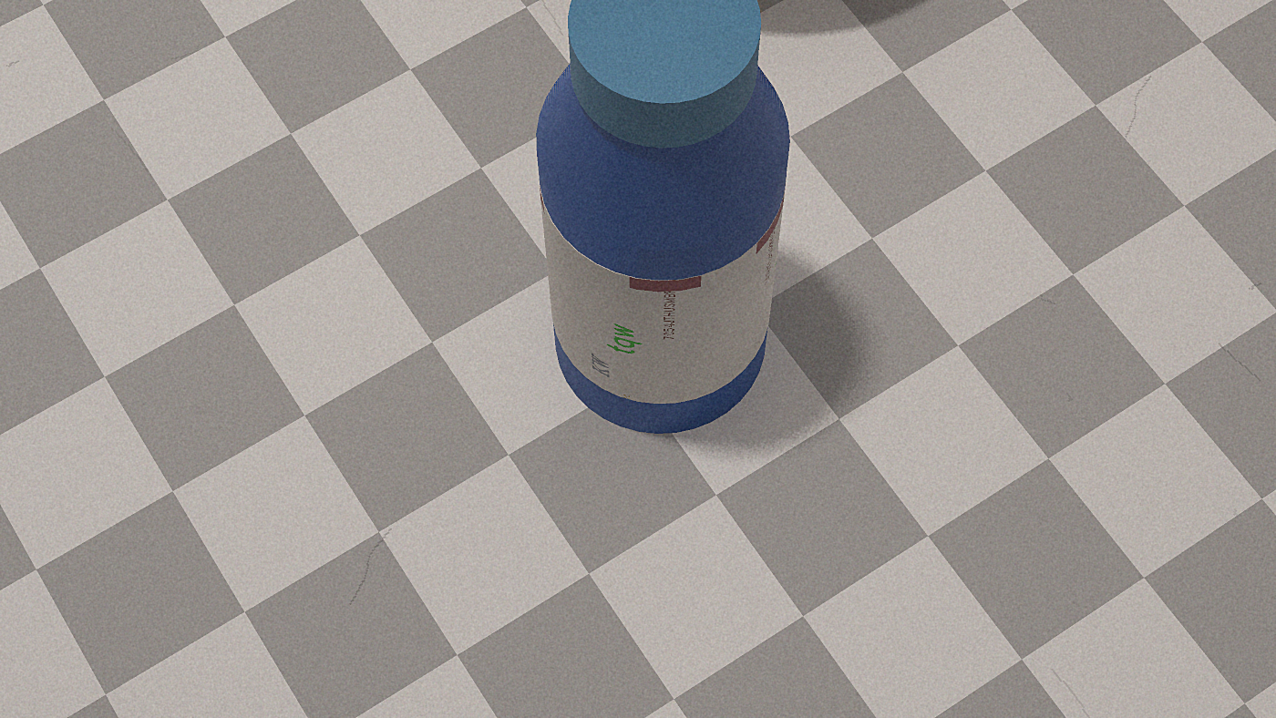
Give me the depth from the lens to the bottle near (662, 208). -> 33 centimetres
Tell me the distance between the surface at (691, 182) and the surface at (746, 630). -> 10 centimetres
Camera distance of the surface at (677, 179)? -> 32 centimetres
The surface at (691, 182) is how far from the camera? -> 33 centimetres
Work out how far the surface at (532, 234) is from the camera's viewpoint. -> 42 centimetres
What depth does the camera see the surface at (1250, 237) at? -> 42 centimetres
